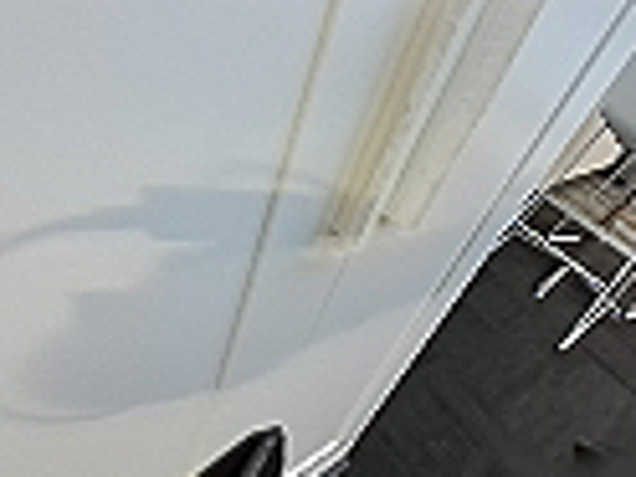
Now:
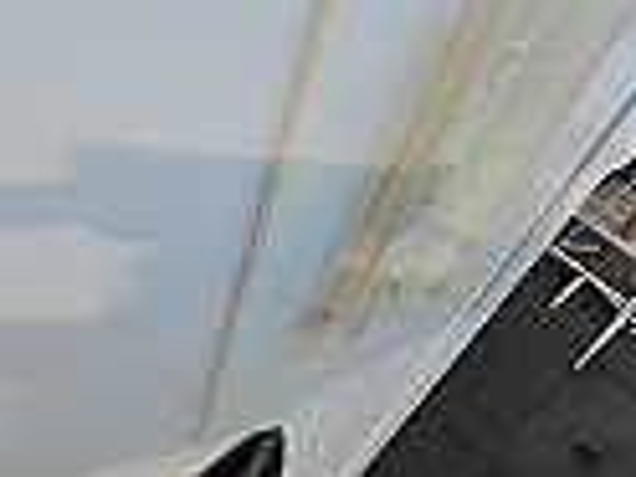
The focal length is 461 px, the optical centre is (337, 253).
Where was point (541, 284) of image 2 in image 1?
[527, 274]
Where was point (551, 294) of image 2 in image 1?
[536, 283]
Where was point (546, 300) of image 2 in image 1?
[531, 288]
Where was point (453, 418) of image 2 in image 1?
[443, 393]
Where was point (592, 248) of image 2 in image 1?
[573, 238]
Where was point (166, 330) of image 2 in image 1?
[222, 224]
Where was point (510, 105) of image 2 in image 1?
[463, 70]
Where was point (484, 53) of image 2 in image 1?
[438, 29]
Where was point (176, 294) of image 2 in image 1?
[232, 195]
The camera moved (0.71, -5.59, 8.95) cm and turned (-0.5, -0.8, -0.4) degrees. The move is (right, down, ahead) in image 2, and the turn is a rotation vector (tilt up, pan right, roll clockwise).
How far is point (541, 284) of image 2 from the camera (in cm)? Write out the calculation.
Same point in image 1: (527, 274)
Lens distortion: small
Without the rotation = (527, 274) rotated by (0.5, 0.8, 0.4) degrees = (534, 271)
Shift in y = 271 − 284 = -13 px
Pixels from centre = 271 − 253 = 18 px
Depth = (focal length × move down − pixels from centre × move ahead) / shift = (461 × (-5.59) − 18 × 8.95) / (-13) = (-2576.99 − 161.1) / (-13) = -2738.09 / (-13) = 210.6 cm
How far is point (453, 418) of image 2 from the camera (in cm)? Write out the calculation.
Same point in image 1: (443, 393)
Lens distortion: small
Without the rotation = (443, 393) rotated by (0.5, 0.8, 0.4) degrees = (449, 390)
Shift in y = 390 − 418 = -28 px
Pixels from centre = 390 − 253 = 137 px
Depth = (focal length × move down − pixels from centre × move ahead) / shift = (461 × (-5.59) − 137 × 8.95) / (-28) = (-2576.99 − 1226.15) / (-28) = -3803.14 / (-28) = 135.8 cm
